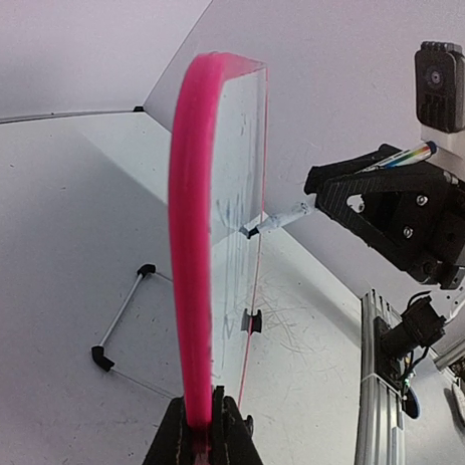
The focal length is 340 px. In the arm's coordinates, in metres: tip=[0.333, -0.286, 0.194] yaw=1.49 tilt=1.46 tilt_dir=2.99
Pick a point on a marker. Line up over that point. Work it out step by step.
Marker: at (420, 153)
Going straight down, the gripper lands: below the picture
Error right in the picture ~ 0.090 m
Error up in the picture ~ 0.126 m
Picture right, in the arm's axes = (cos(yaw), sin(yaw)) = (cos(1.49), sin(1.49)) = (0.081, 0.997)
Picture up, in the arm's axes = (-sin(yaw), cos(yaw)) = (-0.997, 0.081)
Move = error right * picture right + error up * picture up = 0.090 * (0.081, 0.997) + 0.126 * (-0.997, 0.081) = (-0.118, 0.100) m
Goal = tip + move = (0.333, -0.286) + (-0.118, 0.100) = (0.215, -0.186) m
Length of the move = sqrt((-0.118)**2 + 0.100**2) = 0.155 m
Lined up before moving (within 0.02 m)? 0.155 >= 0.02, so no
